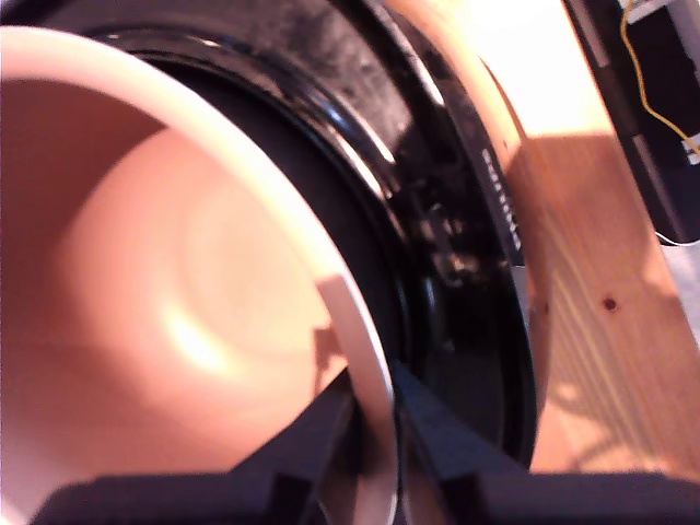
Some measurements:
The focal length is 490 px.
* **the point at (455, 482)-the point at (440, 422) closer to camera:** point at (455, 482)
* **the point at (340, 405) camera distance (metres):** 0.103
* **camera proximity the point at (388, 445) vs the point at (426, 441):** point at (426, 441)
* **direct distance the point at (426, 441)–the point at (440, 422) (metres):** 0.008
* **the point at (340, 405) / the point at (388, 445) distance (metres):** 0.015
